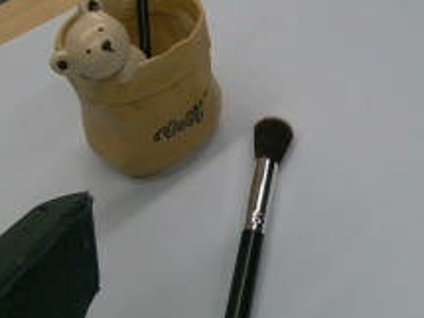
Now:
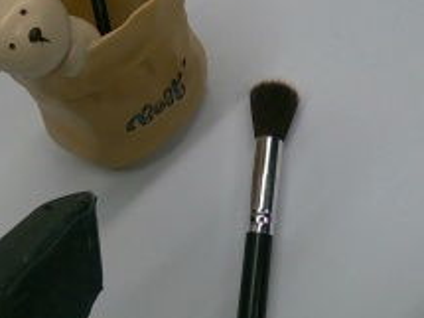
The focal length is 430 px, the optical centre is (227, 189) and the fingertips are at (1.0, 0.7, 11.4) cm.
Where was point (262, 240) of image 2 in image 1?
[256, 237]
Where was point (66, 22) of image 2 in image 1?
[127, 43]
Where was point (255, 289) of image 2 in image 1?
[246, 273]
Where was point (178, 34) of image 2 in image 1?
[203, 70]
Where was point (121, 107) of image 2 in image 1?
[152, 119]
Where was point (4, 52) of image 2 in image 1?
[82, 55]
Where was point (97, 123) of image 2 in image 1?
[132, 129]
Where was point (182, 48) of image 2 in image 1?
[205, 82]
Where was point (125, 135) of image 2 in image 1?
[151, 144]
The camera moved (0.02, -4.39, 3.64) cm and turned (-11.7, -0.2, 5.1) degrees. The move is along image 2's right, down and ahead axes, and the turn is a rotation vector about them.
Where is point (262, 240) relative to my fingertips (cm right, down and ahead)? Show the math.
Match in image 1: (256, 237)
Lens distortion: small
Corrected for the turn = (256, 237) rotated by (11.7, 0.2, -5.1) degrees = (258, 146)
Parallax in y = 146 - 240 = -94 px
Pixels from centre = 146 - 189 = -43 px
Depth = (focal length * move down - pixels from centre * move ahead) / parallax = (430 * (-4.39) - (-43) * 3.64) / (-94) = (-1887.7 - (-156.52)) / (-94) = -1731.18 / (-94) = 18.4 cm
Right of the camera = (x - centre x) * depth / focal length = (262 - 227) * 18.4 / 430 = 1.5 cm
Down from the camera = (y - centre y) * depth / focal length = (240 - 189) * 18.4 / 430 = 2.2 cm
Offset = (right, down, depth) - fingertips = (1.5, 2.2, 18.4) - (1.0, 0.7, 11.4) = (0.5, 1.5, 7.0) cm
Would the fingertips close on that exact spot? no
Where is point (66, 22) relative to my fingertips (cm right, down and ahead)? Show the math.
Match in image 1: (127, 43)
Lens distortion: small
Corrected for the turn = (127, 43) rotated by (11.7, 0.2, -5.1) degrees = (101, -53)
Parallax in y = -53 - 22 = -75 px
Pixels from centre = -53 - 189 = -242 px
Depth = (focal length * move down - pixels from centre * move ahead) / parallax = (430 * (-4.39) - (-242) * 3.64) / (-75) = (-1887.7 - (-880.88)) / (-75) = -1006.82 / (-75) = 13.4 cm
Right of the camera = (x - centre x) * depth / focal length = (66 - 227) * 13.4 / 430 = -5.0 cm
Down from the camera = (y - centre y) * depth / focal length = (22 - 189) * 13.4 / 430 = -5.2 cm
Offset = (right, down, depth) - fingertips = (-5.0, -5.2, 13.4) - (1.0, 0.7, 11.4) = (-6.0, -5.9, 2.0) cm
Would the fingertips close on that exact spot? no
